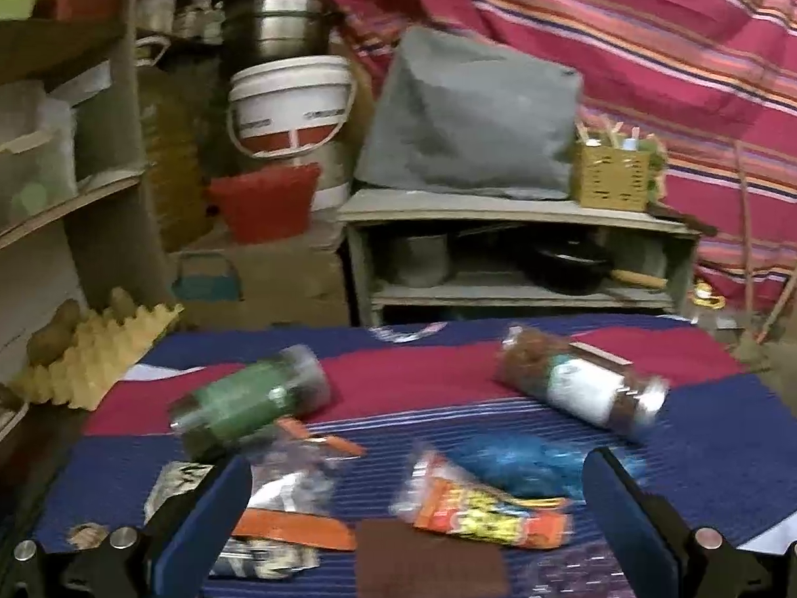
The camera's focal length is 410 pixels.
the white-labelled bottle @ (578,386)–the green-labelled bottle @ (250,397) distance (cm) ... 25.5
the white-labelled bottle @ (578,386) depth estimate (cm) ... 30.0
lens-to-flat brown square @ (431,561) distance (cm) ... 21.1
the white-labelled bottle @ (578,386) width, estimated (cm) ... 5.6
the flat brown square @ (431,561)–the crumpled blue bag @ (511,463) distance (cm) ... 7.7
